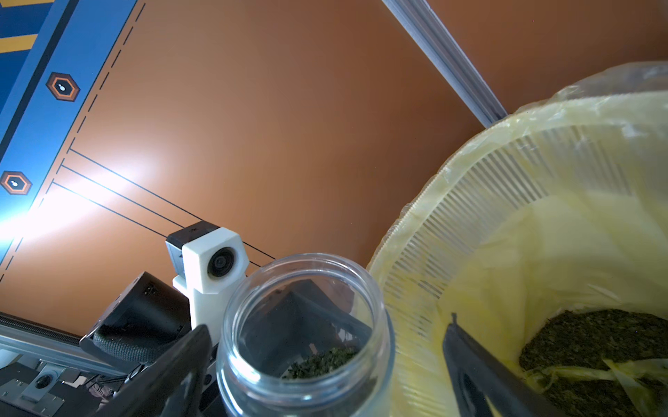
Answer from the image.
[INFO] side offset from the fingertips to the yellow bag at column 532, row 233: right 236 millimeters
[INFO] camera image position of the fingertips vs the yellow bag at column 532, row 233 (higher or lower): lower
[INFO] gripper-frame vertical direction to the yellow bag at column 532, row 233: down
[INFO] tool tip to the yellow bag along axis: 167 millimeters
